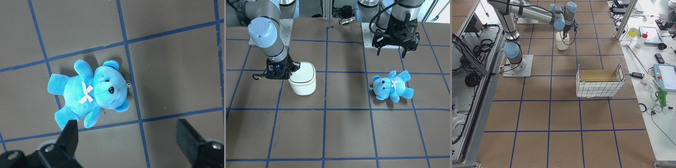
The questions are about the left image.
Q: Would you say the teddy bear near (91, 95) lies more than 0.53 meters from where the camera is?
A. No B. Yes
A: A.
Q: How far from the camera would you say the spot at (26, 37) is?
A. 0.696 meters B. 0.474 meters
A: B.
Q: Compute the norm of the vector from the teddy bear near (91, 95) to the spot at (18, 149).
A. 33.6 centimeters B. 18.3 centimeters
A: A.
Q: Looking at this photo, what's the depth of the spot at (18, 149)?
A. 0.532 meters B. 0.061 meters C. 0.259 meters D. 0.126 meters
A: A.
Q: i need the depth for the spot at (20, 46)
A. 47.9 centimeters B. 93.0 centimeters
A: A.
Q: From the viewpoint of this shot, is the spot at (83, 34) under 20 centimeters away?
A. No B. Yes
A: A.
